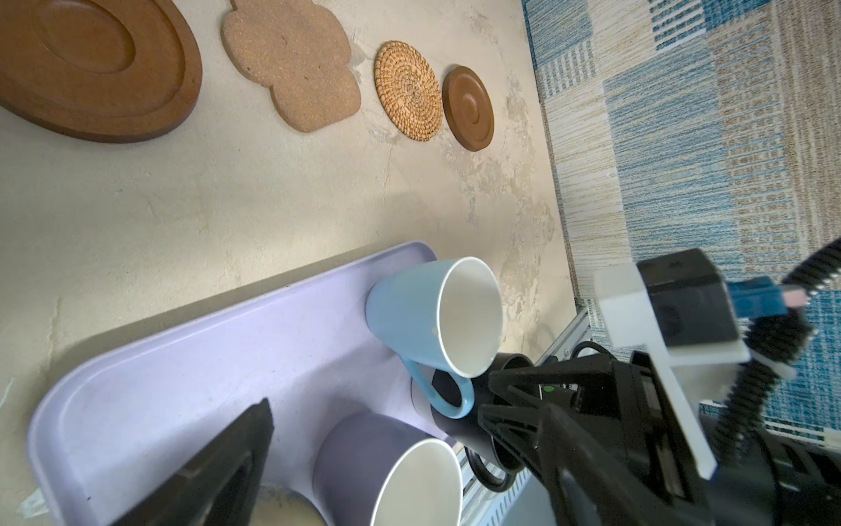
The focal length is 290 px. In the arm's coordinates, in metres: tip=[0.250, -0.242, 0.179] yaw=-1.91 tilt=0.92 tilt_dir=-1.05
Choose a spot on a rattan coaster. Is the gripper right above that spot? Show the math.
Rattan coaster: at (404, 75)
Going straight down, the gripper lands at: (254, 363)
Error right in the image ≈ 0.133 m
Error up in the image ≈ 0.287 m
Image right, in the arm's axes = (cos(yaw), sin(yaw)) = (cos(-1.91), sin(-1.91)) = (-0.333, -0.943)
Image up, in the arm's axes = (-sin(yaw), cos(yaw)) = (0.943, -0.333)
Move = error right × image right + error up × image up = 0.133 × (-0.333, -0.943) + 0.287 × (0.943, -0.333) = (0.226, -0.221) m
Goal = tip + move = (0.250, -0.242) + (0.226, -0.221) = (0.476, -0.463) m
Length of the move = √(0.226² + (-0.221)²) = 0.316 m
Lined up (within 0.02 m)? 0.316 ≥ 0.02, so no
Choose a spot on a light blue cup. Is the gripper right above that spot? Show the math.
Light blue cup: at (433, 309)
Going straight down, the gripper lands at: (254, 363)
Error right in the image ≈ 0.081 m
Error up in the image ≈ 0.035 m
Image right, in the arm's axes = (cos(yaw), sin(yaw)) = (cos(-1.91), sin(-1.91)) = (-0.333, -0.943)
Image up, in the arm's axes = (-sin(yaw), cos(yaw)) = (0.943, -0.333)
Move = error right × image right + error up × image up = 0.081 × (-0.333, -0.943) + 0.035 × (0.943, -0.333) = (0.006, -0.088) m
Goal = tip + move = (0.250, -0.242) + (0.006, -0.088) = (0.256, -0.330) m
Length of the move = √(0.006² + (-0.088)²) = 0.088 m
Lined up (within 0.02 m)? 0.088 ≥ 0.02, so no
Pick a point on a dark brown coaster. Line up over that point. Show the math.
Dark brown coaster: at (468, 110)
Going straight down, the gripper lands at: (254, 363)
Error right in the image ≈ 0.252 m
Error up in the image ≈ 0.297 m
Image right, in the arm's axes = (cos(yaw), sin(yaw)) = (cos(-1.91), sin(-1.91)) = (-0.333, -0.943)
Image up, in the arm's axes = (-sin(yaw), cos(yaw)) = (0.943, -0.333)
Move = error right × image right + error up × image up = 0.252 × (-0.333, -0.943) + 0.297 × (0.943, -0.333) = (0.196, -0.337) m
Goal = tip + move = (0.250, -0.242) + (0.196, -0.337) = (0.446, -0.579) m
Length of the move = √(0.196² + (-0.337)²) = 0.390 m
Lined up before moving (within 0.02 m)? 0.390 ≥ 0.02, so no
